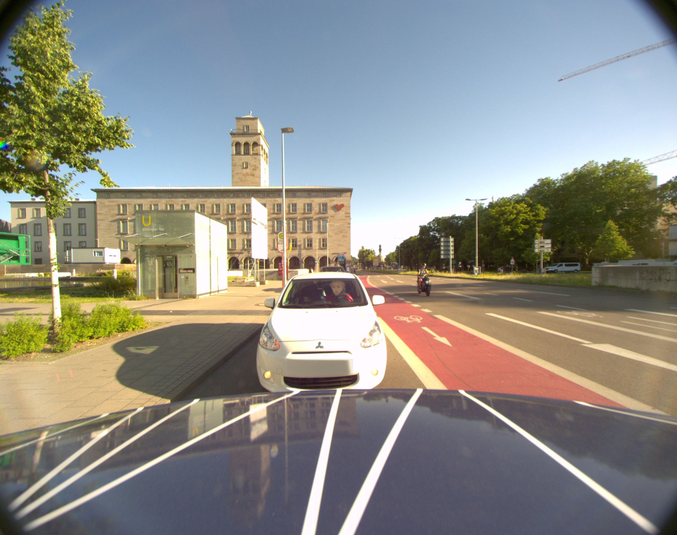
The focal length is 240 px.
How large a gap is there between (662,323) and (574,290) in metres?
7.86

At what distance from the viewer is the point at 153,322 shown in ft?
22.9

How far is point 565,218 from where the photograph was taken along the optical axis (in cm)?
5354

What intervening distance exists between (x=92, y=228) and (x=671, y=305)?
291 ft

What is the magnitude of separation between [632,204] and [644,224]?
20.2 ft

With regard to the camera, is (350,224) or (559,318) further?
(350,224)

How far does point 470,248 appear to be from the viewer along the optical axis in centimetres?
5359

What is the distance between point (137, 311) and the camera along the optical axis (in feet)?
28.8

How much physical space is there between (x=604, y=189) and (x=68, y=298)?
276 ft

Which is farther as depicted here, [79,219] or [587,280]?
[79,219]

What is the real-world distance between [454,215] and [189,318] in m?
80.6

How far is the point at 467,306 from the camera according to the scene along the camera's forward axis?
935cm

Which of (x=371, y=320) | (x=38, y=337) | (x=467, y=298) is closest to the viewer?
(x=371, y=320)

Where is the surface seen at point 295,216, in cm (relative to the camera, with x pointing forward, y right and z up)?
(5553, -1033, 1246)

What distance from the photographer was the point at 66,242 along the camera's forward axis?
58.3m

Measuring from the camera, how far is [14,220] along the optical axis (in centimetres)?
5789

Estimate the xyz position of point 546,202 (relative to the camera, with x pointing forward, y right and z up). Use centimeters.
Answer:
(5333, 4636, 1523)

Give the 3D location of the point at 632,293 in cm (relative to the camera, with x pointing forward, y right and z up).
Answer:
(1058, 1303, -104)

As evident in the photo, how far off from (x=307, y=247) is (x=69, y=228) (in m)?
59.2

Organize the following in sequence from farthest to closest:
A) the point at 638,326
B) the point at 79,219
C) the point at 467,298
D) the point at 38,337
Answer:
the point at 79,219 > the point at 467,298 > the point at 638,326 > the point at 38,337

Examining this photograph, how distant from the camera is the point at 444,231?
74116mm

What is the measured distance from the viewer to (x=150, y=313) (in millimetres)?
8479

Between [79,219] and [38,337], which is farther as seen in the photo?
[79,219]
